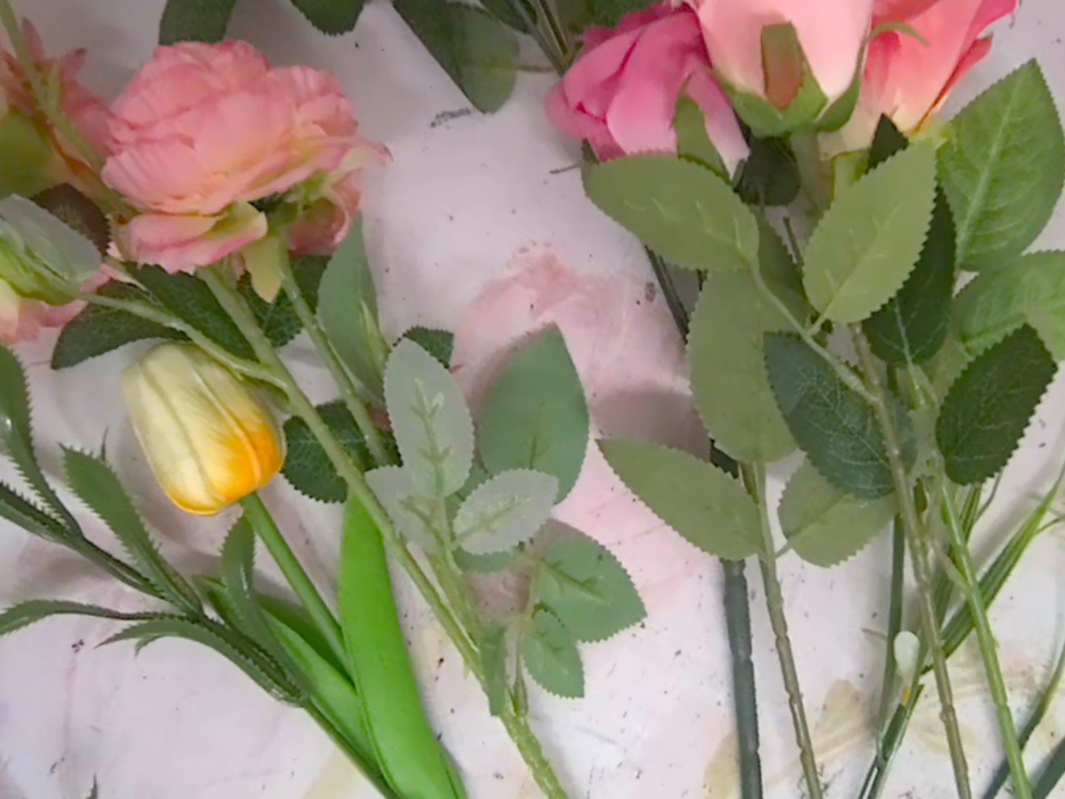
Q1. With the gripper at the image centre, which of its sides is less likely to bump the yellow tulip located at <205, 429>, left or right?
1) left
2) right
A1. 2) right

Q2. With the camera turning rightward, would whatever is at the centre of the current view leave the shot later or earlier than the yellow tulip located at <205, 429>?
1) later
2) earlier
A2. 1) later

